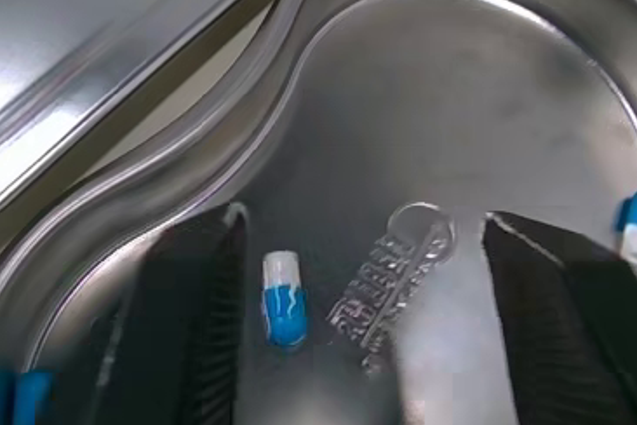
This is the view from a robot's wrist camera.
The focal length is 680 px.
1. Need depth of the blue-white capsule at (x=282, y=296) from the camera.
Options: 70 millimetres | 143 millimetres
143 millimetres
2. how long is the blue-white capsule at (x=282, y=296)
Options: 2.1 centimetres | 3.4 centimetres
2.1 centimetres
